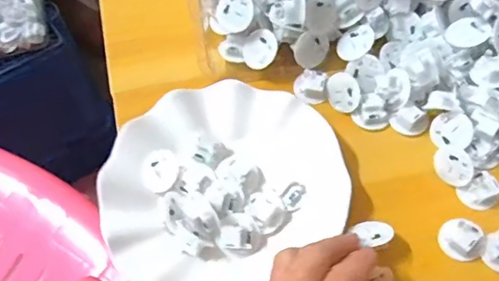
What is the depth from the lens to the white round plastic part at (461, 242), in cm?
38.7
